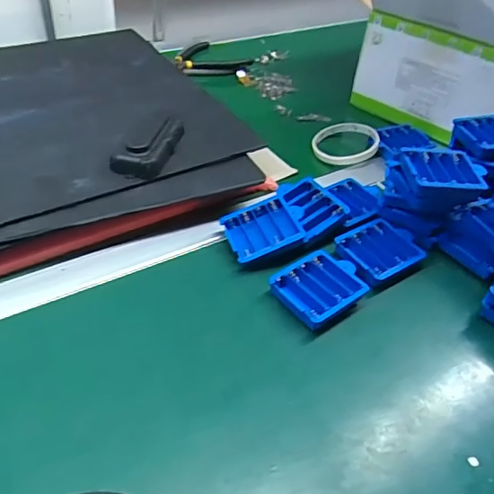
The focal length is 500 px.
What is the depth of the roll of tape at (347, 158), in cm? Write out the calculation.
Edge pixels: (312, 150), (379, 137)
True size ≈ 8.9 cm
Apparent size = sqrt((379 - 312)^2 + (150 - 137)^2) = 68 px
Distance = focal length * true size / apparent size = 500 * 8.9 / 68 = 65.4 cm
